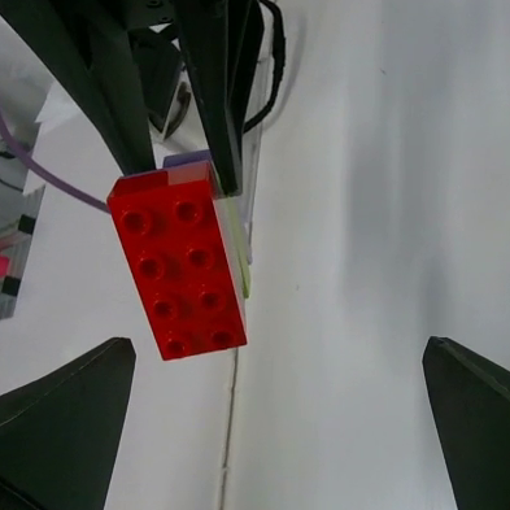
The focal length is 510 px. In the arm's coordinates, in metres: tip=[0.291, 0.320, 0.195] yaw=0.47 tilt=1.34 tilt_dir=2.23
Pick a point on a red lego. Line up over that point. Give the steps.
Red lego: pixel (166, 219)
Spot straight below the gripper: (503, 426)
Offset right in the picture ≈ -0.022 m
Offset up in the picture ≈ 0.040 m
Picture right, in the arm's axes = (cos(yaw), sin(yaw)) = (cos(0.47), sin(0.47)) = (0.892, 0.453)
Picture up, in the arm's axes = (-sin(yaw), cos(yaw)) = (-0.453, 0.892)
Move = offset right × picture right + offset up × picture up = -0.022 × (0.892, 0.453) + 0.040 × (-0.453, 0.892) = (-0.038, 0.026) m
New position = tip + move = (0.291, 0.320) + (-0.038, 0.026) = (0.253, 0.346) m
Distance to move = √((-0.038)² + 0.026²) = 0.046 m
Lined up to begin with (within 0.02 m)? 0.046 ≥ 0.02, so no
